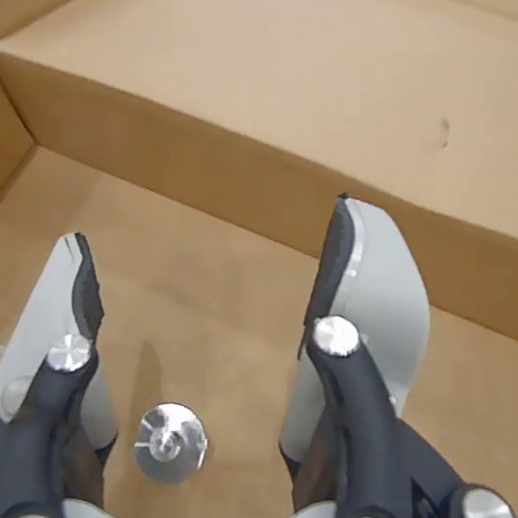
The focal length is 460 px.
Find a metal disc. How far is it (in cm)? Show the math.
Position in the image: (172, 442)
Opposite edges: (161, 481), (181, 406)
Size in the image = sqrt((181 - 161)^2 + (481 - 406)^2) = 78 px
Actual size: about 2.4 cm
Depth = focal length * actual size / size in the image = 460 * 2.4 / 78 = 14.2 cm
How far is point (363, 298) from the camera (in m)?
0.097
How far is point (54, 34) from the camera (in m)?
0.202
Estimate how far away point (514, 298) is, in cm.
17.8
